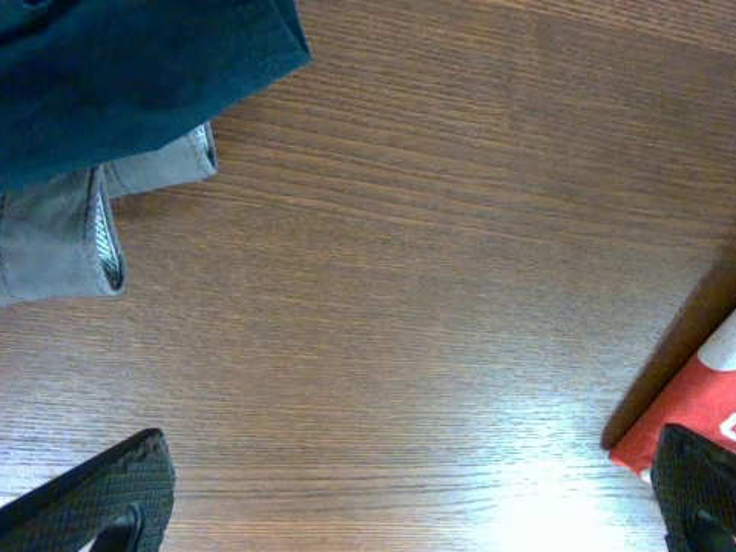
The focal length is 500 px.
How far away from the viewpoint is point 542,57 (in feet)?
0.74

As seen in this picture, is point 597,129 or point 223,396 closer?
point 597,129

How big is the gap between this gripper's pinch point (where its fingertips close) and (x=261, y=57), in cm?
11.9

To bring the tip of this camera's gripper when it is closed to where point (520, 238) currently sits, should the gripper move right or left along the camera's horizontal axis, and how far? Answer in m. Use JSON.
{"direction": "right", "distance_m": 0.070}

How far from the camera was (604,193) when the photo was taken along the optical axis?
9.72 inches

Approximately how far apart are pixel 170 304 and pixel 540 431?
21.3 cm

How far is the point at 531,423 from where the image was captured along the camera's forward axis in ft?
0.92

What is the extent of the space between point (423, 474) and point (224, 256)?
16.5 cm

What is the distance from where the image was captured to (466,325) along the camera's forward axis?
0.859 ft

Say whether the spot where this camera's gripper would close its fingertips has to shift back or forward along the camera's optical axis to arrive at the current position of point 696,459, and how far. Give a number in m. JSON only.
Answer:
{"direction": "back", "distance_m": 0.018}

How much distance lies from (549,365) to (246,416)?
0.17 m

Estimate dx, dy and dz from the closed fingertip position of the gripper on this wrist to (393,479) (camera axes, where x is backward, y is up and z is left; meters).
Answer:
(-0.190, -0.083, -0.006)

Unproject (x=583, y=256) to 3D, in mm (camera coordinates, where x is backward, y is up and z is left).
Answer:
(-255, 10, -115)

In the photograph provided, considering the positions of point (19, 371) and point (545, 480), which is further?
point (545, 480)

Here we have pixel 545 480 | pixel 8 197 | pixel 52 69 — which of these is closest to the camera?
pixel 52 69

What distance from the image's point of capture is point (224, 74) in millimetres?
152

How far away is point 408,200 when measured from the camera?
0.24 m

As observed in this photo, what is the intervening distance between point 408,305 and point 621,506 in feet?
0.66

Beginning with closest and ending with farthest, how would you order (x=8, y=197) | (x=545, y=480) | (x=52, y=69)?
(x=52, y=69), (x=8, y=197), (x=545, y=480)

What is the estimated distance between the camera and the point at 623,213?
0.821ft

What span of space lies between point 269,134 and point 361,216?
0.06m

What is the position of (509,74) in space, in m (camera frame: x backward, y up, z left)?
(-0.228, 0.095, -0.067)

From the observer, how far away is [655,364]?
277mm

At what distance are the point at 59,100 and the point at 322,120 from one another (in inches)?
4.05

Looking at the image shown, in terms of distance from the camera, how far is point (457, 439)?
281 millimetres

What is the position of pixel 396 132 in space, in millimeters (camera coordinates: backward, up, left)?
(-233, 67, -14)

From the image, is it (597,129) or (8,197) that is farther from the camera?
(597,129)
